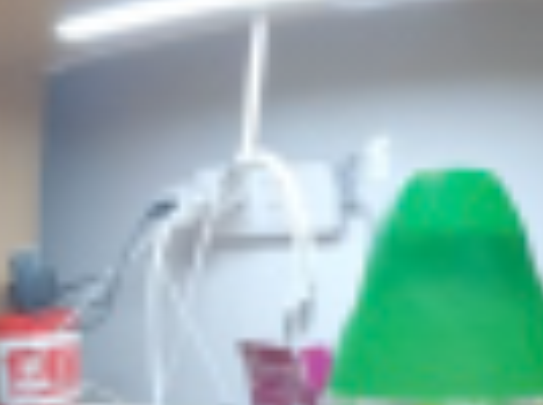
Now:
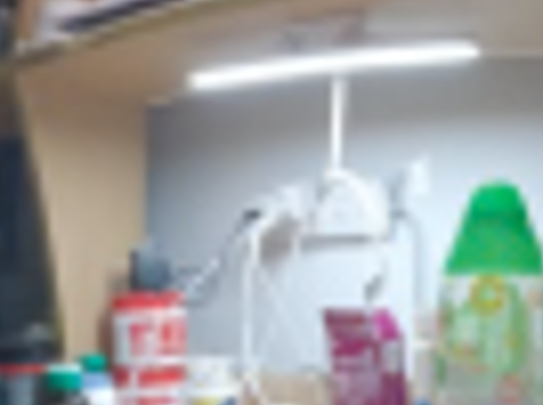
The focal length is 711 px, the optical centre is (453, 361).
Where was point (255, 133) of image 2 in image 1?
[177, 106]
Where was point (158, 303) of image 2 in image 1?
[40, 327]
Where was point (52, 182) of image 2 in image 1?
out of view
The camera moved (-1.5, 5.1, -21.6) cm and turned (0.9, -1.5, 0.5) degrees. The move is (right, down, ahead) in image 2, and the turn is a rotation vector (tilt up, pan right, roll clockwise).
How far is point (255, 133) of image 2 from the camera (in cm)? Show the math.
Same point in image 1: (177, 106)
Lens distortion: too large to triangulate
Estimated depth ≈ 97.6 cm
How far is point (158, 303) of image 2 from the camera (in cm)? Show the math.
Same point in image 1: (40, 327)
Lens distortion: too large to triangulate
Estimated depth ≈ 81.8 cm
